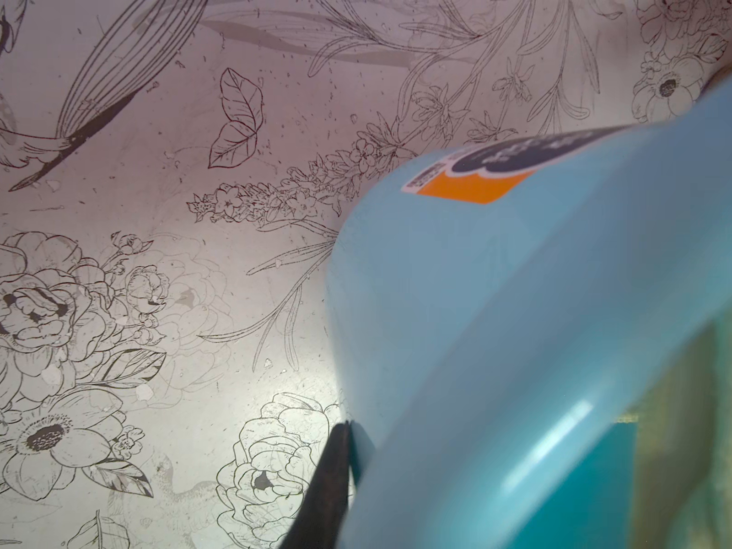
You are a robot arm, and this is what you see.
Tell me how far into the scene point <674, 95> sits, measured from the camera. (in cm)
approx. 30.9 cm
distance from camera to point <219, 362>? (in cm)
approx. 23.8 cm
Please tell me the depth of point <446, 141> as seen from the camera. (in cm)
approx. 25.7 cm
Point <581, 117> vs point <216, 230>: is the first one farther from the camera?
yes
camera to point <260, 200> distance pls
(in cm)
approx. 23.0 cm
